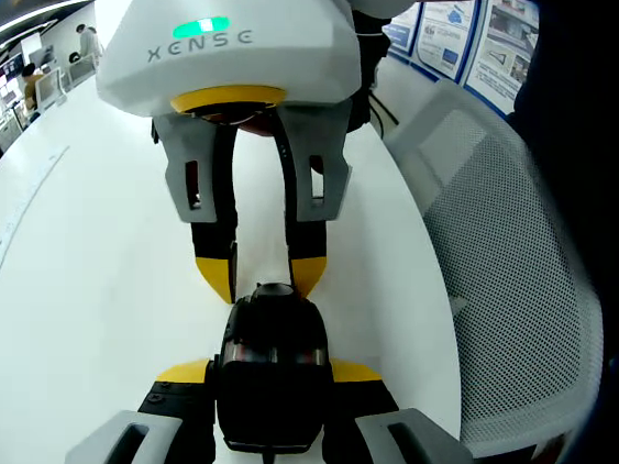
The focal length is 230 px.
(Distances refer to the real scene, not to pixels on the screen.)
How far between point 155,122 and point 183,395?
4.64 inches

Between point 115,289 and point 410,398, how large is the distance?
0.852 feet

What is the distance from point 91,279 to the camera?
0.140 metres

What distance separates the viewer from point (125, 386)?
0.102 m

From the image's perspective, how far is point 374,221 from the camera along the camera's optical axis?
23.4 cm

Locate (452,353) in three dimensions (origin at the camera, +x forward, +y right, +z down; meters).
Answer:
(0.165, 0.136, 0.107)

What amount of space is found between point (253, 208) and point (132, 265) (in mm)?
125

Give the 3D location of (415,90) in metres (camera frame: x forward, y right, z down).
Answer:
(1.448, 0.853, -1.101)

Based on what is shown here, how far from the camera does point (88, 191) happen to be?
19.4cm

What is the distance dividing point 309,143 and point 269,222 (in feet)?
0.381

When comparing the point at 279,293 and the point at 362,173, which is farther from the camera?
the point at 362,173

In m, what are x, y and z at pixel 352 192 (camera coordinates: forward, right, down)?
(0.253, 0.048, -0.043)

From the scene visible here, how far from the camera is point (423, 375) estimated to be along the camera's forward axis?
0.494ft

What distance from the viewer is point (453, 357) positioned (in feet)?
0.533

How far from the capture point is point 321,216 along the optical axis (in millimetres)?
127

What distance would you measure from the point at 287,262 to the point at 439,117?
0.310 m

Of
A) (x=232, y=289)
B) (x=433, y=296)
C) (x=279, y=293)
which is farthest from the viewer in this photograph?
(x=433, y=296)

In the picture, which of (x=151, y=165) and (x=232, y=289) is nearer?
(x=232, y=289)

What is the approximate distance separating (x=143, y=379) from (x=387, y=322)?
19.5cm

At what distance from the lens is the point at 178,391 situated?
5.9 cm

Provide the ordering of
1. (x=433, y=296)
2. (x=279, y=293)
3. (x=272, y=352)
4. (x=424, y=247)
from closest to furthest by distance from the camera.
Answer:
(x=272, y=352), (x=279, y=293), (x=433, y=296), (x=424, y=247)

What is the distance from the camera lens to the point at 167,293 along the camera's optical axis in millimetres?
153

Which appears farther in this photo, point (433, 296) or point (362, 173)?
point (362, 173)
